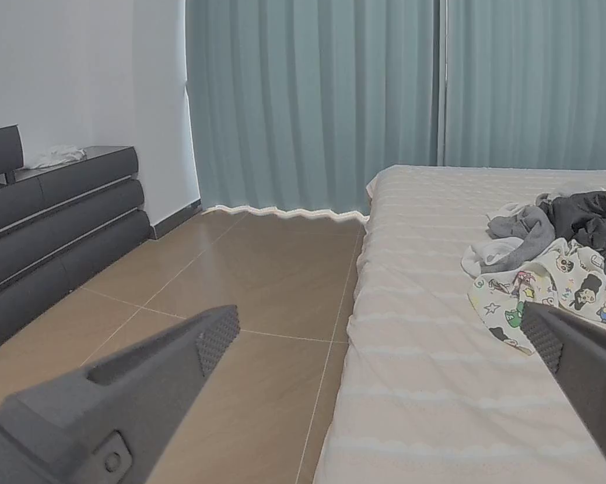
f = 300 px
depth reading for the point at <472, 196> = 0.94 meters
range to the point at <541, 388> = 0.31 meters
the point at <297, 112> camera distance = 1.69 meters
the point at <309, 7> observed depth = 1.37 meters
farther from viewpoint the point at <379, 103> vs the point at <438, 421> = the point at <379, 103>
